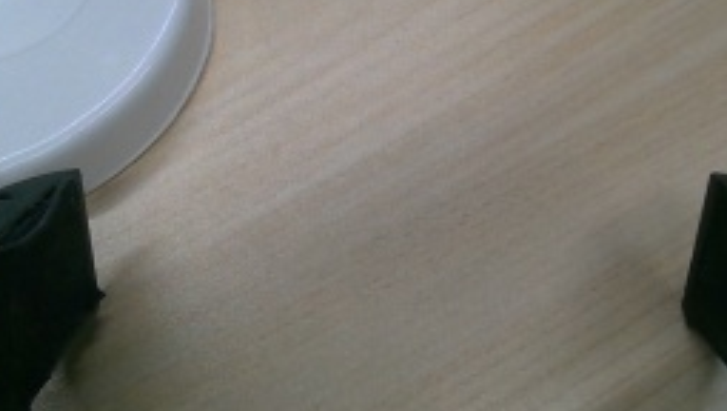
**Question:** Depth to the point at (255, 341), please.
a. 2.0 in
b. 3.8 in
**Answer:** b

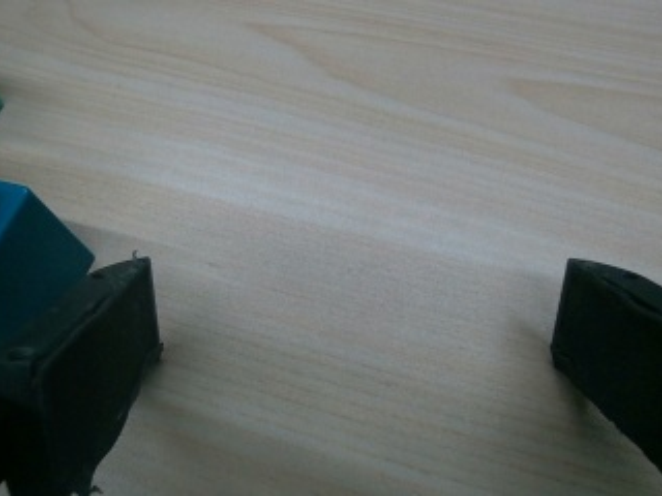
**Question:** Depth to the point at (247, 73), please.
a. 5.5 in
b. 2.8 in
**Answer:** a

